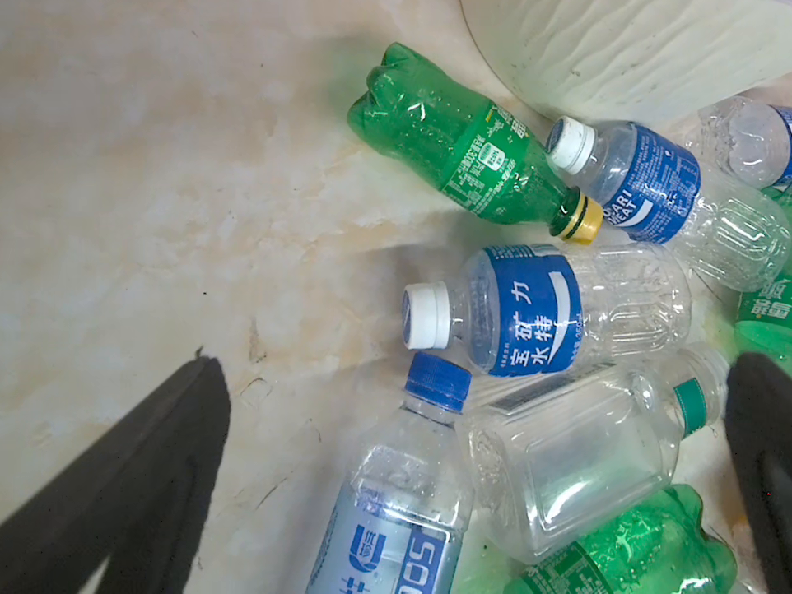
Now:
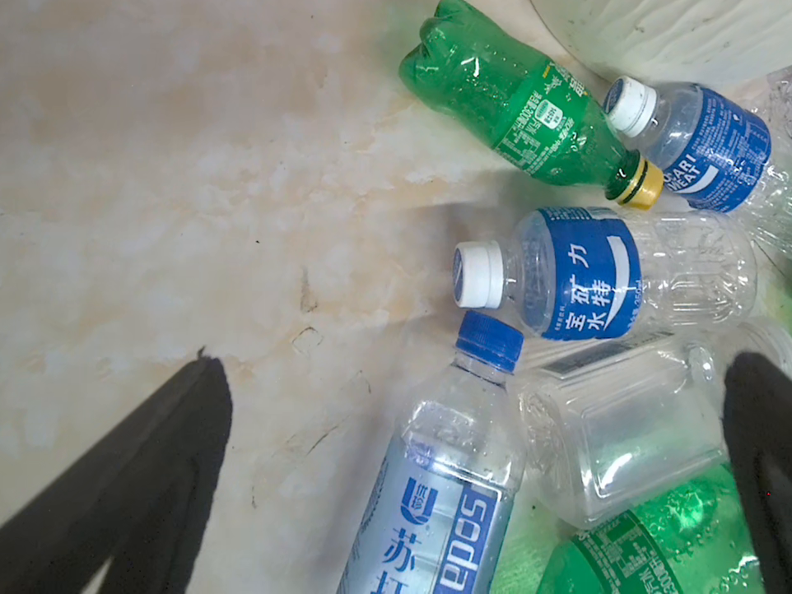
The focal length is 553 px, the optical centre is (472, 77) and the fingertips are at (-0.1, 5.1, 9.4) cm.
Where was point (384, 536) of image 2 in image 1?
[332, 586]
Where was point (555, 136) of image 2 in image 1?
[498, 177]
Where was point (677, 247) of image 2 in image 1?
[617, 279]
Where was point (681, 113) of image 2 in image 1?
[618, 150]
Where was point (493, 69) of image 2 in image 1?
[438, 114]
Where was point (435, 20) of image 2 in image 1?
[382, 68]
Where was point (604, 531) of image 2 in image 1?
[552, 565]
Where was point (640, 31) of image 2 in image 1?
[577, 75]
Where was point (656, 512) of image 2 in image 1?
[603, 543]
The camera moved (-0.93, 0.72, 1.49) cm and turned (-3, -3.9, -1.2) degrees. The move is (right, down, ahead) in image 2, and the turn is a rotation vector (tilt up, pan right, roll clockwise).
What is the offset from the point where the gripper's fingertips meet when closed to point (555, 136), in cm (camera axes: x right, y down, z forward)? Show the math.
Same point in image 1: (498, 177)
Lens distortion: small
Without the rotation = (498, 177) rotated by (3, 3.9, 1.2) degrees = (534, 149)
Disparity in x = 534 - 555 = -21 px
Pixels from centre = 534 - 472 = 62 px
Depth = (focal length · move right - pixels from centre · move ahead) / disparity = (553 · (-0.93) - 62 · 1.49) / (-21) = (-514.29 - 92.38) / (-21) = -606.67 / (-21) = 28.9 cm
Right of the camera ≈ 4.4 cm
Down from the camera ≈ 2.9 cm
From the fingertips = (right, down, depth) - fingertips = (4.4, 2.9, 28.9) - (-0.1, 5.1, 9.4) = (4.5, -2.2, 19.5) cm
If I closed now, would that point be between the fingertips? no
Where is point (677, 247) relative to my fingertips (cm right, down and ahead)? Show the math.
Same point in image 1: (617, 279)
Lens distortion: small
Without the rotation = (617, 279) rotated by (3, 3.9, 1.2) degrees = (651, 254)
Disparity in x = 651 - 677 = -26 px
Pixels from centre = 651 - 472 = 179 px
Depth = (focal length · move right - pixels from centre · move ahead) / disparity = (553 · (-0.93) - 179 · 1.49) / (-26) = (-514.29 - 266.71) / (-26) = -781 / (-26) = 30.0 cm
Right of the camera ≈ 11.1 cm
Down from the camera ≈ 8.6 cm
From the fingertips = (right, down, depth) - fingertips = (11.1, 8.6, 30.0) - (-0.1, 5.1, 9.4) = (11.2, 3.5, 20.6) cm
If I closed now, would that point be between the fingertips? no
